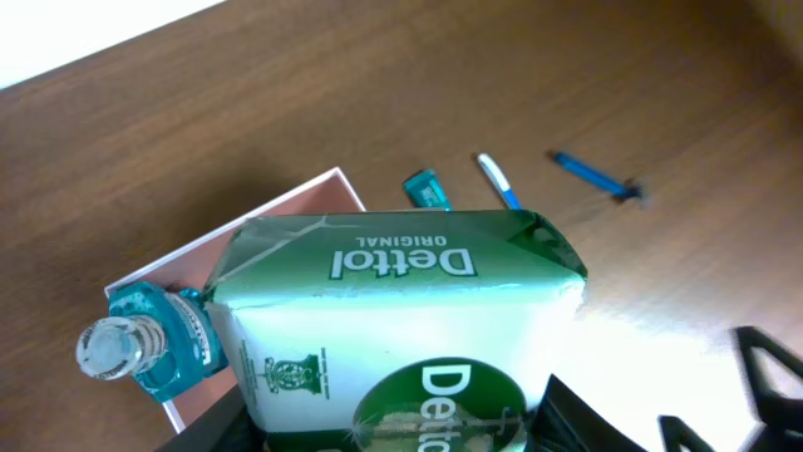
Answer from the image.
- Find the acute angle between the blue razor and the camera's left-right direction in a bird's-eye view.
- 17°
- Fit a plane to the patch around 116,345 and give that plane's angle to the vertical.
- 89°
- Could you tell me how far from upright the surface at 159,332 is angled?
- 0°
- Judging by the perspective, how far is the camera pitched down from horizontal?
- 75°
